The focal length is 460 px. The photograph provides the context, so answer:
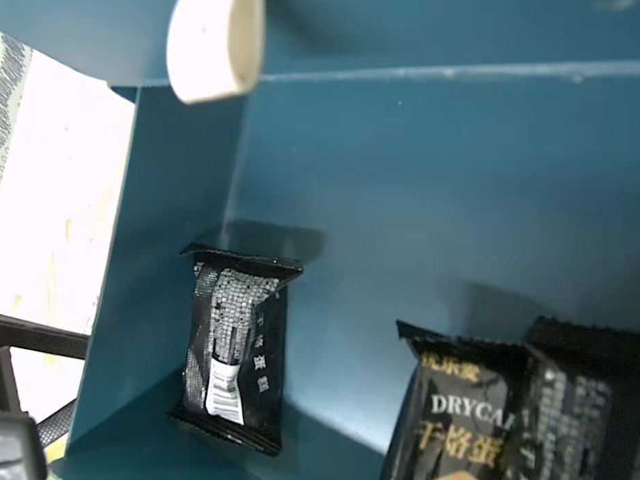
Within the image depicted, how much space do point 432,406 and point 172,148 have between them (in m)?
0.13

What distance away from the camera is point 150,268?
0.609 ft

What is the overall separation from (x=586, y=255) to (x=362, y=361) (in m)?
0.08

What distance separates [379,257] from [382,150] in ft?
0.12

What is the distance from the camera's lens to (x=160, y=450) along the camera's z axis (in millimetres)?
184

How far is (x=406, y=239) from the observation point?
0.547ft

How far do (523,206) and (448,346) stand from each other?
0.159 feet

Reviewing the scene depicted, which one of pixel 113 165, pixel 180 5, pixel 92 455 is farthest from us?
pixel 113 165

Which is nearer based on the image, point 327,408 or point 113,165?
point 327,408

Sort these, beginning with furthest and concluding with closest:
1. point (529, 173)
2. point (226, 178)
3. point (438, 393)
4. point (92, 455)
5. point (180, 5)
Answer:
point (226, 178), point (92, 455), point (529, 173), point (438, 393), point (180, 5)

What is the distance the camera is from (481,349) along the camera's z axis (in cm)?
12.9

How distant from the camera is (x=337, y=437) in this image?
171 mm

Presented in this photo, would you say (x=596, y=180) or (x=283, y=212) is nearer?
(x=596, y=180)

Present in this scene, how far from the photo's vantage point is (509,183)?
151 millimetres

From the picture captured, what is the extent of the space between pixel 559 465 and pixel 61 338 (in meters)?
0.18

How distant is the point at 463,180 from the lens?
0.518ft

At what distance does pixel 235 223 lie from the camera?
0.21 meters

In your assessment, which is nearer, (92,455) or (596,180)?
(596,180)

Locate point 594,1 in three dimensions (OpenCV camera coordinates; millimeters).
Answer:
(40, -33, 76)

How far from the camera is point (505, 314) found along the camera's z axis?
14.9cm

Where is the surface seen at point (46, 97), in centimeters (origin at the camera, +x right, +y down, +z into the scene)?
(-29.9, -14.5, 47.8)

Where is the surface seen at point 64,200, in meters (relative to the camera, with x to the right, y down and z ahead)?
(-0.251, -0.036, 0.426)

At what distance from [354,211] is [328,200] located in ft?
0.04
